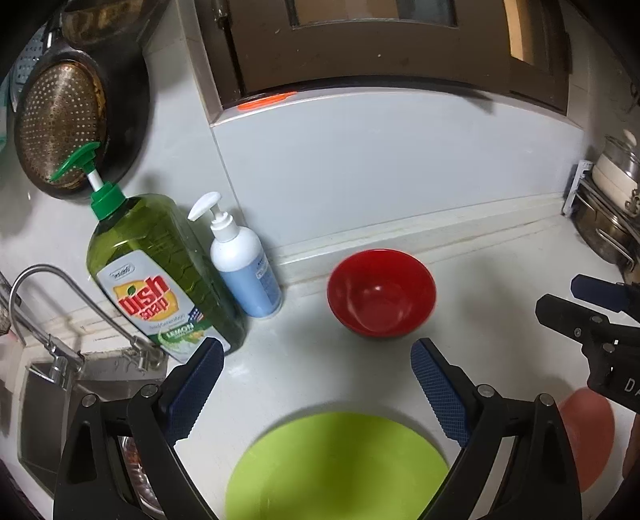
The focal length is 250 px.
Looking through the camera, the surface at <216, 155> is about 23.0cm away.
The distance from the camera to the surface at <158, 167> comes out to 21.8cm.
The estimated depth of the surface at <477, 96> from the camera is 21.4cm.
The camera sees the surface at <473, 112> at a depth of 22.8cm.
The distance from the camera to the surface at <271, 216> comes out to 30.3cm.
